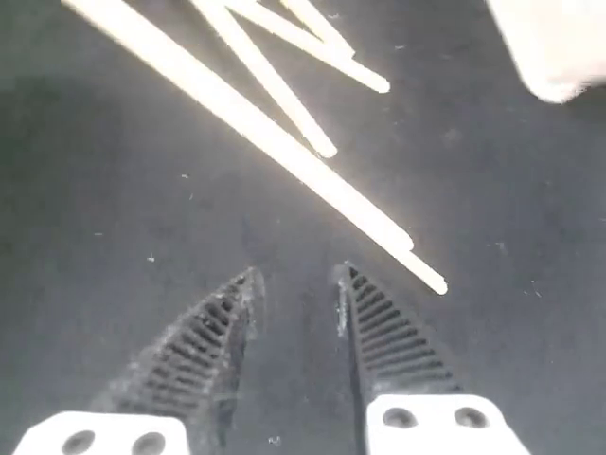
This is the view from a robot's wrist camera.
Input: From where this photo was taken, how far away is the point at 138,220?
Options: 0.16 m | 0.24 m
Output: 0.16 m
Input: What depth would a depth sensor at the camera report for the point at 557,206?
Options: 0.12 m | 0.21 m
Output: 0.21 m
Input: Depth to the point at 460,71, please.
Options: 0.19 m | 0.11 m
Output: 0.19 m
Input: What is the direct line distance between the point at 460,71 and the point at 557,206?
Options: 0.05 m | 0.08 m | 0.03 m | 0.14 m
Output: 0.08 m
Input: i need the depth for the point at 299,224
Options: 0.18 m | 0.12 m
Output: 0.18 m
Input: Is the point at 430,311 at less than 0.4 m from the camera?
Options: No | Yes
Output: Yes
